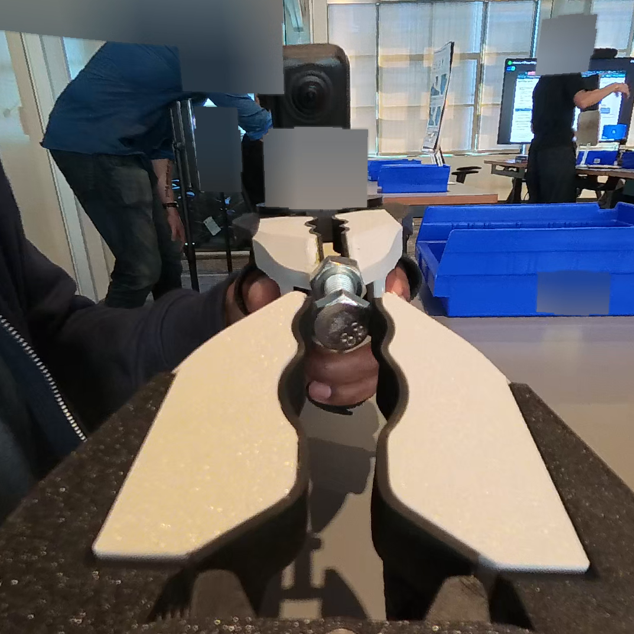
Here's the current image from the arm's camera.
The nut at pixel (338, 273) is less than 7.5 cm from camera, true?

Nope

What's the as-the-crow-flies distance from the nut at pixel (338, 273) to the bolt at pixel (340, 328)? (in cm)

Approximately 1.6 cm.

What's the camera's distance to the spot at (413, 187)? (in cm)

The camera is 193.9 cm from the spot at (413, 187).

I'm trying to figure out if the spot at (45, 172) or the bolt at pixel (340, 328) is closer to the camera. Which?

The bolt at pixel (340, 328) is nearer.

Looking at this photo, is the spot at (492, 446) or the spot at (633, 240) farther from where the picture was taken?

The spot at (633, 240) is further.

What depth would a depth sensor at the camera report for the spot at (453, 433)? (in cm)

It's 8.2 cm away.

